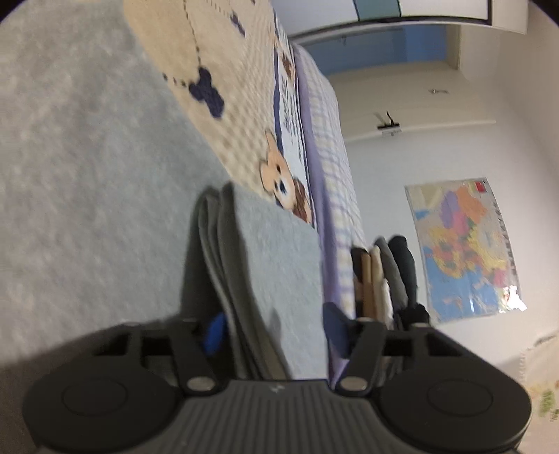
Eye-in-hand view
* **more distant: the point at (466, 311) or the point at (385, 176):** the point at (385, 176)
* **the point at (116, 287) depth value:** 0.10 meters
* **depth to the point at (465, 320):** 1.26 meters
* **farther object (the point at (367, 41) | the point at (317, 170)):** the point at (367, 41)
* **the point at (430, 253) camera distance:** 1.50 meters
